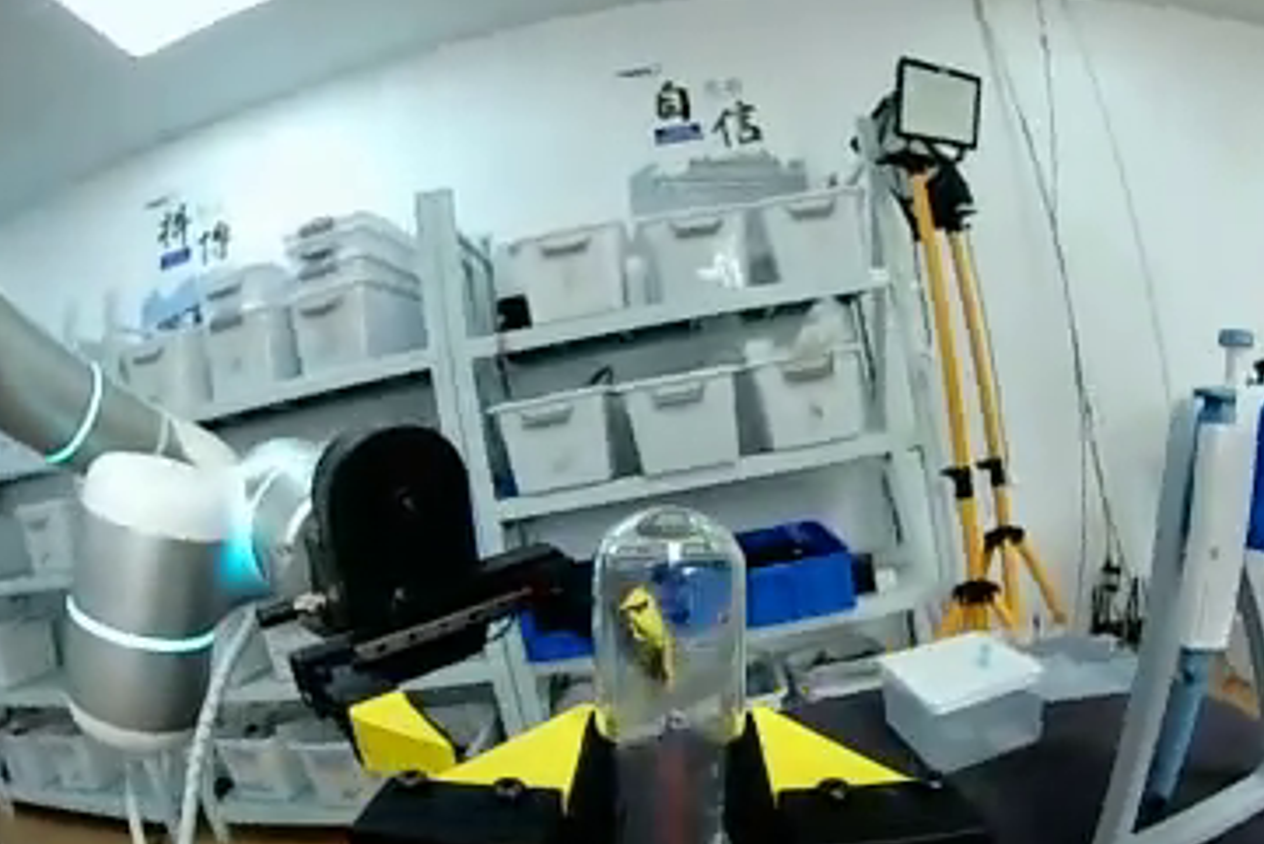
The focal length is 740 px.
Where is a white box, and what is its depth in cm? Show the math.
Location: (681, 414)
Edges: (631, 430), (738, 412)
Span in pixels = sqrt((738 - 631)**2 + (430 - 412)**2) = 109 px
Physical span ~ 26.0 cm
Distance from the camera = focal length * physical span / span in pixels = 740 * 26.0 / 109 = 176.5 cm
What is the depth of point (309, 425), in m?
2.23
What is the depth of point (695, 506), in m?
2.38
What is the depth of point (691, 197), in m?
2.35
